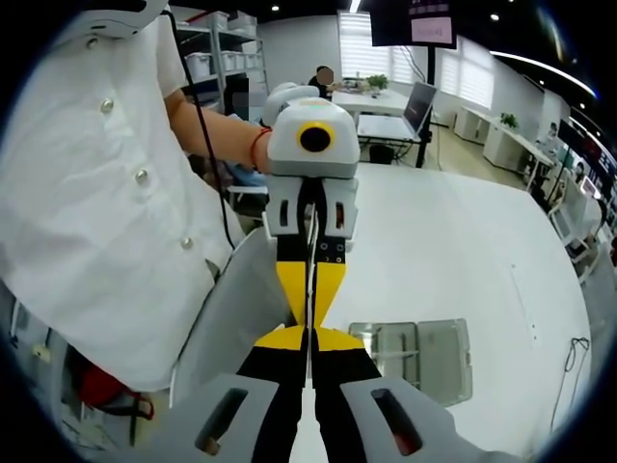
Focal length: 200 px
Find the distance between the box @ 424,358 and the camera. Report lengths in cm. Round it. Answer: 25cm
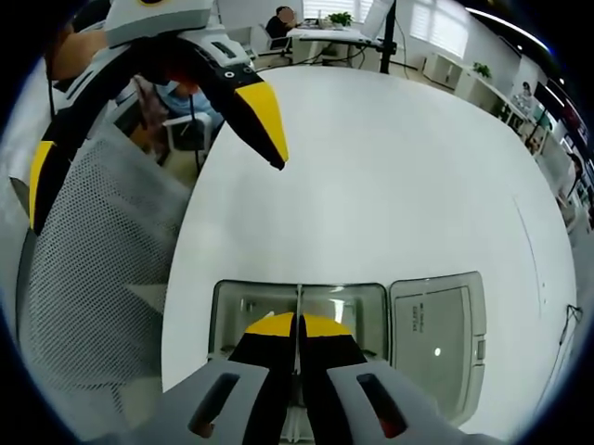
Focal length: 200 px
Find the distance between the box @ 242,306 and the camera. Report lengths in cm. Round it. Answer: 16cm
